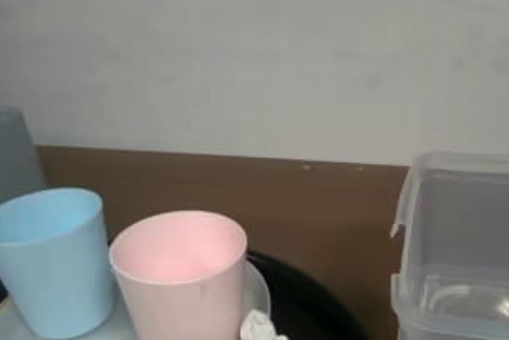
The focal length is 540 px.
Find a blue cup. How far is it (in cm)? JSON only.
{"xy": [58, 247], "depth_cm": 32.1}
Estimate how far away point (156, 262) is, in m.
0.324
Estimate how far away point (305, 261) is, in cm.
45.4
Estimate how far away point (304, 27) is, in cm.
57.3
